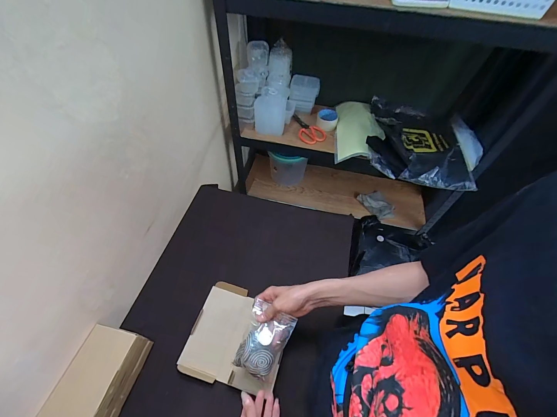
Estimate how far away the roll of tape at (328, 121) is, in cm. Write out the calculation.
Endpoints: (327, 108), (327, 132)
True span ≈ 9.5 cm
Span in pixels = 132 - 108 = 24 px
Focal length ≈ 260 px
Depth = focal length · true span / span in pixels = 260 · 9.5 / 24 = 102.9 cm
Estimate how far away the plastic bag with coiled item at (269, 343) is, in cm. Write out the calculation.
Endpoints: (269, 303), (237, 367)
True span ≈ 15.3 cm
Span in pixels = √((269 - 237)² + (367 - 303)²) = 72 px
Depth = focal length · true span / span in pixels = 260 · 15.3 / 72 = 55.2 cm
